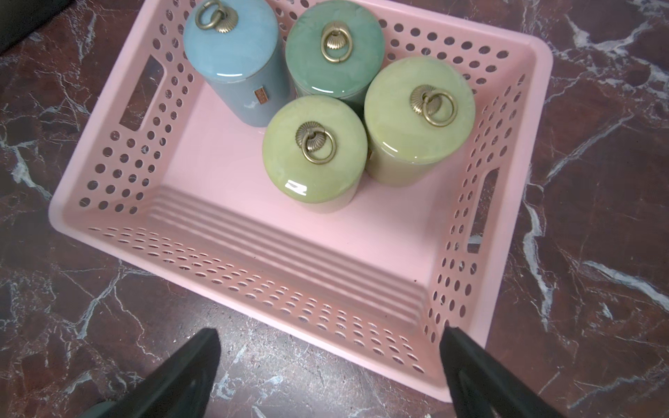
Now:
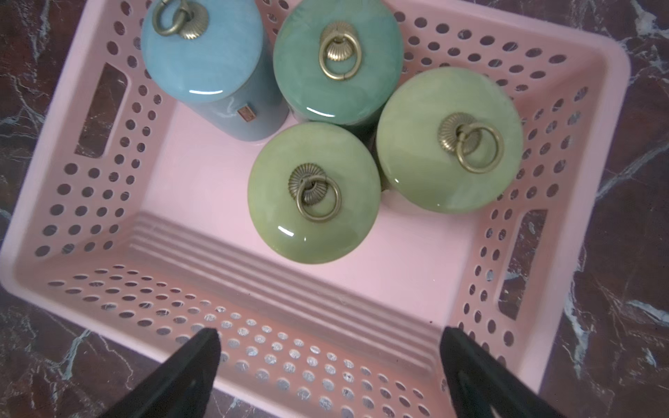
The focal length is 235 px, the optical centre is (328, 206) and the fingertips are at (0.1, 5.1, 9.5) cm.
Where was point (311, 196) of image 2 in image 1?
[313, 145]
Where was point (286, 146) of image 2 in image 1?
[294, 110]
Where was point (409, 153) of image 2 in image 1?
[389, 115]
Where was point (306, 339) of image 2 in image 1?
[303, 293]
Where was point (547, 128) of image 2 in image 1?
[500, 108]
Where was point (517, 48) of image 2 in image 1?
[472, 46]
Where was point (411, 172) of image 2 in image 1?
[390, 129]
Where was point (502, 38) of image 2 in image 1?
[460, 39]
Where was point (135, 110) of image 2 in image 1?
[167, 96]
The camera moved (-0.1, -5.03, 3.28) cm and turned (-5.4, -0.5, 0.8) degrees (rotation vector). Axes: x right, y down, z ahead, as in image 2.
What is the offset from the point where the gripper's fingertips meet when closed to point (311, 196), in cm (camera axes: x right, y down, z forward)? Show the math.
Same point in image 1: (313, 145)
Lens distortion: small
Corrected for the turn = (313, 145) rotated by (5.4, 0.5, -0.8) degrees = (314, 121)
Shift in y = 121 − 196 = -75 px
Pixels from centre = 121 − 206 = -85 px
Depth = (focal length × move down − pixels from centre × move ahead) ÷ shift = (235 × (-5.03) − (-85) × 3.28) ÷ (-75) = (-1182.05 − (-278.8)) ÷ (-75) = -903.25 ÷ (-75) = 12.0 cm
Right of the camera = (x − centre x) × depth ÷ focal length = (311 − 328) × 12.0 ÷ 235 = -0.9 cm
Down from the camera = (y − centre y) × depth ÷ focal length = (196 − 206) × 12.0 ÷ 235 = -0.5 cm
From the fingertips = (right, down, depth) − fingertips = (-0.9, -0.5, 12.0) − (0.1, 5.1, 9.5) = (-1.0, -5.6, 2.5) cm
Between the fingers? no
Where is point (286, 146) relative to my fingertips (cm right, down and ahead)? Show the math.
Same point in image 1: (294, 110)
Lens distortion: small
Corrected for the turn = (294, 110) rotated by (5.4, 0.5, -0.8) degrees = (293, 84)
Shift in y = 84 − 146 = -62 px
Pixels from centre = 84 − 206 = -122 px
Depth = (focal length × move down − pixels from centre × move ahead) ÷ shift = (235 × (-5.03) − (-122) × 3.28) ÷ (-62) = (-1182.05 − (-400.16)) ÷ (-62) = -781.89 ÷ (-62) = 12.6 cm
Right of the camera ≈ -2.2 cm
Down from the camera ≈ -3.0 cm
From the fingertips = (right, down, depth) − fingertips = (-2.2, -3.0, 12.6) − (0.1, 5.1, 9.5) = (-2.3, -8.1, 3.1) cm
Between the fingers? no
